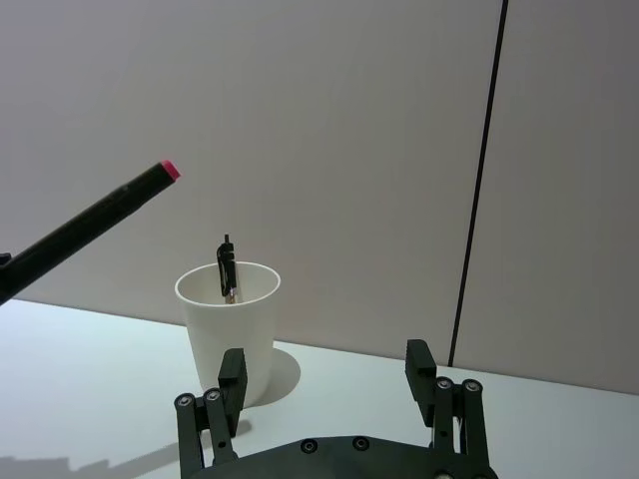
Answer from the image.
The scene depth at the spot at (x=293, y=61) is thirty-four centimetres.
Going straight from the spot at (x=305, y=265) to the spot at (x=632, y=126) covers thirty centimetres.
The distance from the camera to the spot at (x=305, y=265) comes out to forty-one centimetres.
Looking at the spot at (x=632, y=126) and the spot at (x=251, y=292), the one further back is the spot at (x=251, y=292).
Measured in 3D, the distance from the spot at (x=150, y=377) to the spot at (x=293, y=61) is thirty-three centimetres.
